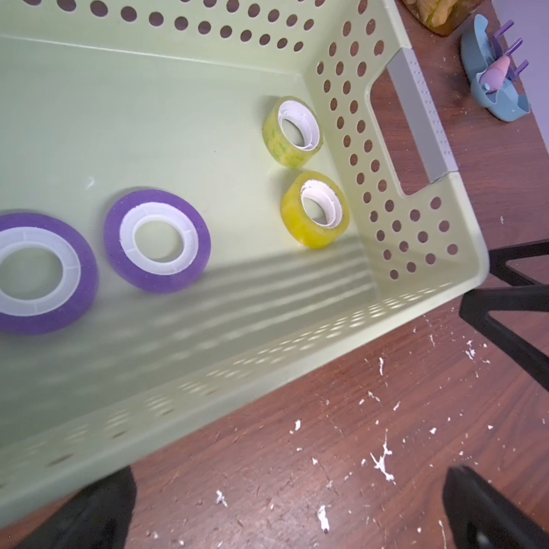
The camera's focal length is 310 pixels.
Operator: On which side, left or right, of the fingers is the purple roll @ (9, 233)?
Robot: left
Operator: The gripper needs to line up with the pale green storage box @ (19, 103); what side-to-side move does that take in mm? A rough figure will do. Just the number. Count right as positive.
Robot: -136
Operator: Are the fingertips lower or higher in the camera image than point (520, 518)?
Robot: higher
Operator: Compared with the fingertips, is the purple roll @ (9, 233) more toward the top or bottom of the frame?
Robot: top
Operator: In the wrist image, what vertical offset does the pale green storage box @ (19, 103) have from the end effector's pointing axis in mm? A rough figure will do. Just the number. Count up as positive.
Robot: 97
